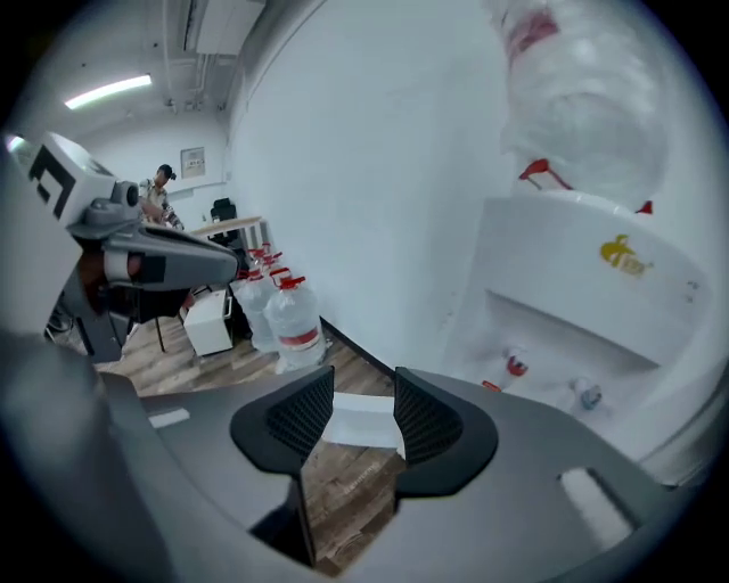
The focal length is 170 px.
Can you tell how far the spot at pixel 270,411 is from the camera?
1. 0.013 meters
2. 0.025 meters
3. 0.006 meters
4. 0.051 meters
4
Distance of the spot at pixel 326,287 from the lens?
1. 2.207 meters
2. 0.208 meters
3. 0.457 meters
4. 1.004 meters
4
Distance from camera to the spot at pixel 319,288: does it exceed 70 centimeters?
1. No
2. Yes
2
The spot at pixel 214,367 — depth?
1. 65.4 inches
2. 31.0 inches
2
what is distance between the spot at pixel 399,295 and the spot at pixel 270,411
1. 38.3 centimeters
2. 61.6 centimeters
2
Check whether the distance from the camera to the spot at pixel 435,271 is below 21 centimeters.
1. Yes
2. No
2
